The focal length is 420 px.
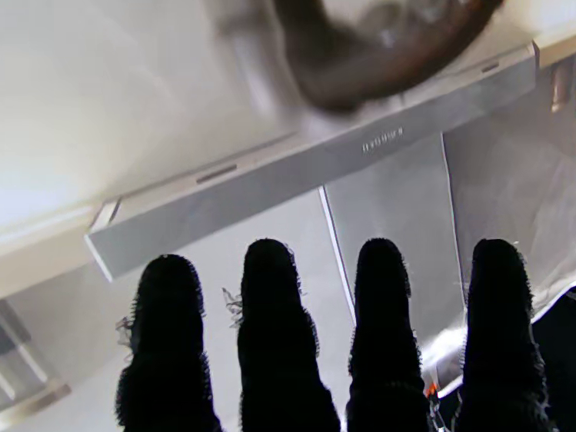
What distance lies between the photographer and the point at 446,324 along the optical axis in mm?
591

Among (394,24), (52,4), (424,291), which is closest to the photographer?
(52,4)

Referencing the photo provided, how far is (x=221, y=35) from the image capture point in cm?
33.8

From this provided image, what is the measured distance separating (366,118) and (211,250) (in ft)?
0.656

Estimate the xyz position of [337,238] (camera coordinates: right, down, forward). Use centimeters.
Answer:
(5.6, 2.5, 46.0)

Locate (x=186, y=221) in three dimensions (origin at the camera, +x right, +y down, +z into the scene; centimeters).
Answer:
(-8.3, 0.5, 36.8)

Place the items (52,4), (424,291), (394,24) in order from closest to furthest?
(52,4)
(394,24)
(424,291)

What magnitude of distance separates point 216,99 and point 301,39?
0.300ft

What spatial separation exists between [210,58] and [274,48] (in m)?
0.055

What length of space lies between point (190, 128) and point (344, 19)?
0.169 meters

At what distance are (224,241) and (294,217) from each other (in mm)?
73

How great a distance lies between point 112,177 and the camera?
0.336 m

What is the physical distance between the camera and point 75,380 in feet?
1.275

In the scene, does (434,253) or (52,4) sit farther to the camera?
(434,253)

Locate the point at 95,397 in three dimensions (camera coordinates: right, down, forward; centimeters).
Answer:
(-17.0, 16.3, 40.2)

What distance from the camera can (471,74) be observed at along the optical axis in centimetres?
46.3

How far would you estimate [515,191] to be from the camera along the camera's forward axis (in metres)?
0.572

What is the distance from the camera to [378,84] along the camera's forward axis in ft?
1.354

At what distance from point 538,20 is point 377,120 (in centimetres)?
26.9

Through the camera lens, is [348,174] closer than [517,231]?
Yes

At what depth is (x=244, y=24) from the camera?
0.342 meters

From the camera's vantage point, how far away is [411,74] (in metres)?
0.426
